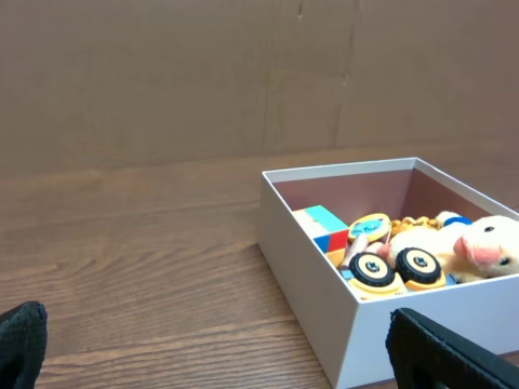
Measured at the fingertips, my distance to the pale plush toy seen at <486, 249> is 268 millimetres.
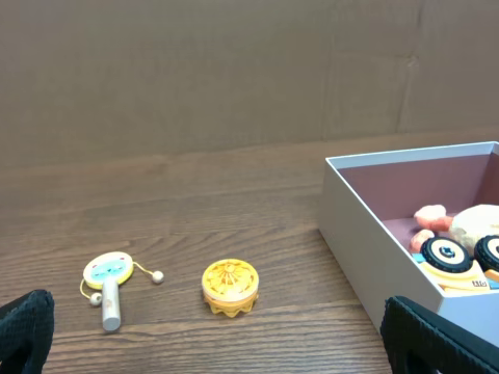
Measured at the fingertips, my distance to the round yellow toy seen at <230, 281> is 215 millimetres.
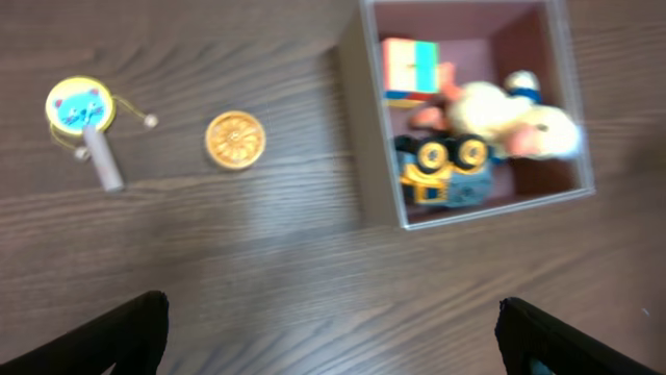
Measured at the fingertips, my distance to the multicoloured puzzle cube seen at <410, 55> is 278 millimetres.
